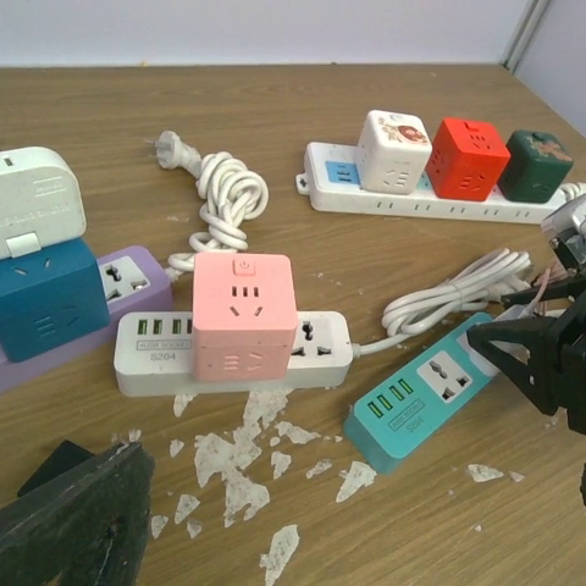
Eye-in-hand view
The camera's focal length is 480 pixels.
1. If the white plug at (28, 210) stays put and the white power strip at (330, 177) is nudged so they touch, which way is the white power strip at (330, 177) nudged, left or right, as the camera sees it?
left
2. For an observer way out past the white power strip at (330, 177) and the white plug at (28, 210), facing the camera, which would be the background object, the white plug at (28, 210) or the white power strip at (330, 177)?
the white plug
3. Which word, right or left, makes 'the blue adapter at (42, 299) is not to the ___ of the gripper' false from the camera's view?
left
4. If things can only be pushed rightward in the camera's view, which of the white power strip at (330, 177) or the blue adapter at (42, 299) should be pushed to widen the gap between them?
the white power strip
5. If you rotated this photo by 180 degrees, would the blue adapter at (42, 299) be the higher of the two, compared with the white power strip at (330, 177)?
yes
